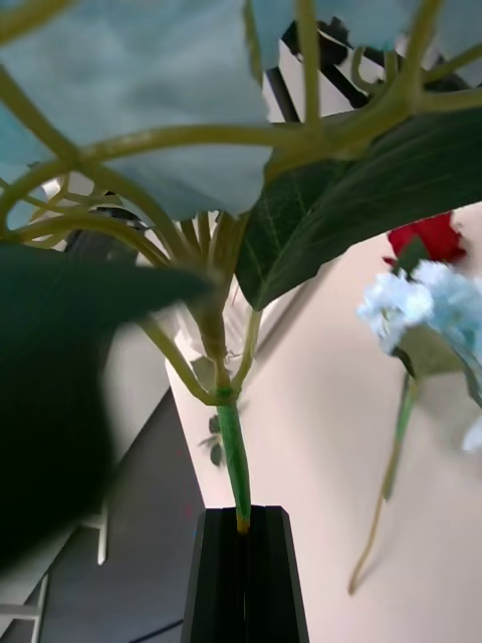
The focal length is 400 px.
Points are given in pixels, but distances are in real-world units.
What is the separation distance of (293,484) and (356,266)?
12.54 inches

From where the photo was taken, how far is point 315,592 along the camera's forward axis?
1.336 feet

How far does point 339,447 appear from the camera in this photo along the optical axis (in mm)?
464

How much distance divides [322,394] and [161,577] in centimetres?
202.5

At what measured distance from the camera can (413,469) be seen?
0.38 metres

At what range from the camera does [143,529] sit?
2.42 meters

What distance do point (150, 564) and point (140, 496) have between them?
20.52 inches

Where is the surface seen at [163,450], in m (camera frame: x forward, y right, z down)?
(2.678, -0.493, 0.868)

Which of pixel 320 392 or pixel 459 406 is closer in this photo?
pixel 459 406

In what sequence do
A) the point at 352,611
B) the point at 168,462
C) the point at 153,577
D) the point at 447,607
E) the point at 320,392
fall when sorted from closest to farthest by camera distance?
the point at 447,607 → the point at 352,611 → the point at 320,392 → the point at 153,577 → the point at 168,462

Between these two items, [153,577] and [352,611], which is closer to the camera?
[352,611]

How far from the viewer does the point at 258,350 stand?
27.77 inches

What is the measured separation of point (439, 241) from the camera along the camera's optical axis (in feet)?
1.40

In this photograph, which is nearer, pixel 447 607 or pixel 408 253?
pixel 447 607

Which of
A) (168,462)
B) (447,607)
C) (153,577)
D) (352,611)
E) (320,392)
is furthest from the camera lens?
(168,462)

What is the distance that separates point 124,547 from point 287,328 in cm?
248.9

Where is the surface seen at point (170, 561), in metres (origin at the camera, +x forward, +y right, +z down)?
(2.040, -0.342, 1.243)

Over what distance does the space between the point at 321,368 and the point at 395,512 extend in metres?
0.21

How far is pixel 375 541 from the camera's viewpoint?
1.243 feet

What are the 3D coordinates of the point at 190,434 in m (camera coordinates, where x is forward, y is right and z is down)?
(0.781, -0.090, 0.221)

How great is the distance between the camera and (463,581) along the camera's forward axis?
0.31 m

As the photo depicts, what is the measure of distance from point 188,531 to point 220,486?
64.68 inches

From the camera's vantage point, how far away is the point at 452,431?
364mm
